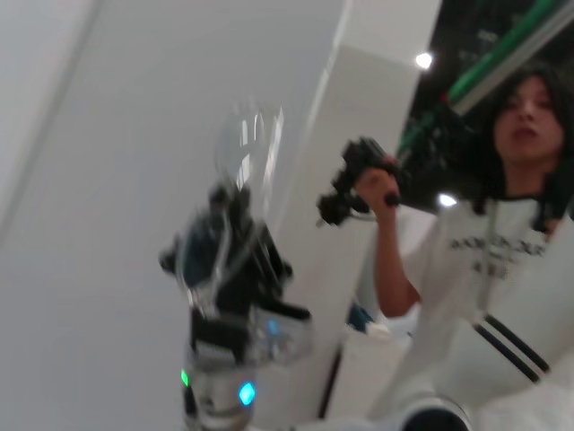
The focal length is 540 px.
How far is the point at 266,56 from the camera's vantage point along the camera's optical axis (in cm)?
86.2

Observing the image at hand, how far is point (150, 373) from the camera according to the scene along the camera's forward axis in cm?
77.4

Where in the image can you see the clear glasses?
[245,154]

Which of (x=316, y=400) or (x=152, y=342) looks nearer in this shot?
(x=152, y=342)

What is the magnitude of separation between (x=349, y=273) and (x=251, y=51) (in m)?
1.084

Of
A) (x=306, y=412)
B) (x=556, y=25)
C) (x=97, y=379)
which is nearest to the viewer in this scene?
(x=97, y=379)

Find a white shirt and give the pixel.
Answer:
(493, 260)

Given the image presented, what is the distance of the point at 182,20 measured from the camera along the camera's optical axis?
869 millimetres

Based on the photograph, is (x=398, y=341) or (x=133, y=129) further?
(x=398, y=341)

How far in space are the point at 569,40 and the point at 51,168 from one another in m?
3.943

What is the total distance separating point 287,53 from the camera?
86.5 centimetres

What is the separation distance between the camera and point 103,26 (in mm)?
864

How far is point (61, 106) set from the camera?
32.89 inches

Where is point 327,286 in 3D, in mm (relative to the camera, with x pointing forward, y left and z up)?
(1799, -153, -229)

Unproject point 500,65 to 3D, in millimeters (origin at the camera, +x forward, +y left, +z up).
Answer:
(3720, -1479, 1022)

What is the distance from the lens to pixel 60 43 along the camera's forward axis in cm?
81.3

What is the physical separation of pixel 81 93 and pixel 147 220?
22.3 centimetres

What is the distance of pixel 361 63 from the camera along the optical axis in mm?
1928

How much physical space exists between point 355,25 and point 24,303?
1550 millimetres
